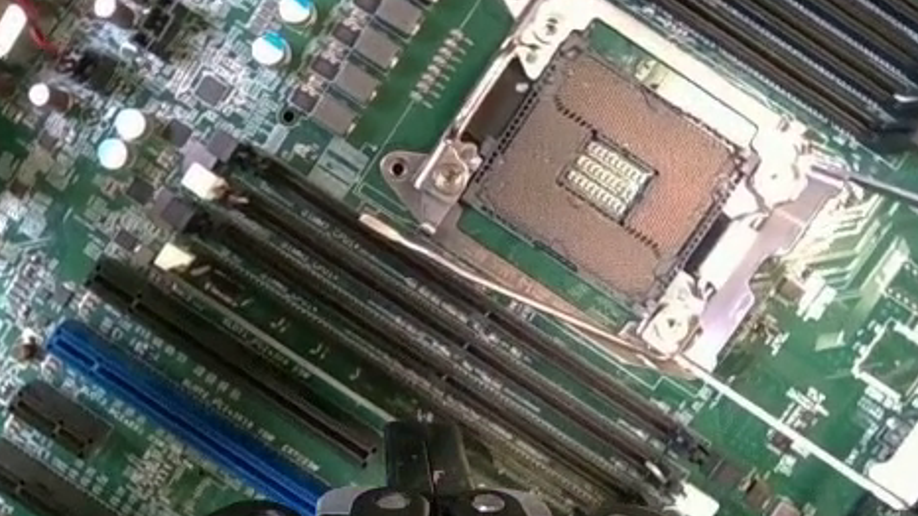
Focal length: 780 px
Looking at the picture, what's the actual width of the bare CPU socket located at [619, 170]? Use cm. Just the number.
=> 5.8
Depth estimate for the bare CPU socket located at [619, 170], please. Use cm. Just the number.
=> 20.4
How much is the distance from the long black slot strips located at [483, 357] to the bare CPU socket located at [619, 170]? Use cm. Just the number.
=> 6.1
